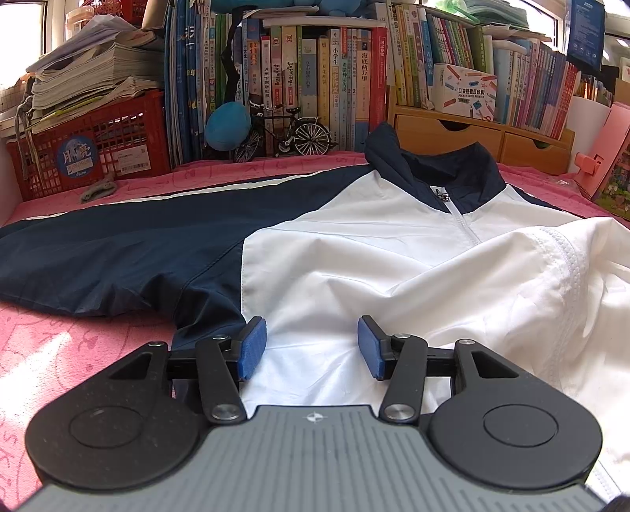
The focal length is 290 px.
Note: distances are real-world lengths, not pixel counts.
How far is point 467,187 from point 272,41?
371 millimetres

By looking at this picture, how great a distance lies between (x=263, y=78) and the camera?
0.409 metres

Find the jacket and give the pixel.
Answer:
(393,252)

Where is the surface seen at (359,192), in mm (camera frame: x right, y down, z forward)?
(46, -64, 291)

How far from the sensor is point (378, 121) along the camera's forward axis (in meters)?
0.451

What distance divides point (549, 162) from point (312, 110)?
0.541 meters

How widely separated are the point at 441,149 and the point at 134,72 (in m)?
0.530

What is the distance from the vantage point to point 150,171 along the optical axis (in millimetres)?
413

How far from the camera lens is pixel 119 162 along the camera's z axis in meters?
0.393

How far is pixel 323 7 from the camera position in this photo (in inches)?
14.26

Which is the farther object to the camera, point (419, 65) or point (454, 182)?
point (419, 65)

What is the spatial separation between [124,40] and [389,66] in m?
0.458

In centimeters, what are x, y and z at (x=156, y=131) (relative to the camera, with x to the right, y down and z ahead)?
(-24.5, -19.3, 38.2)

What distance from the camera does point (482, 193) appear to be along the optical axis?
308 millimetres

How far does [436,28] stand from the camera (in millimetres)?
406

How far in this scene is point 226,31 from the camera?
0.344 metres

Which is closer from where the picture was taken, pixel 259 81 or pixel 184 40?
pixel 184 40

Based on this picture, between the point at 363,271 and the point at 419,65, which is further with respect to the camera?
the point at 419,65
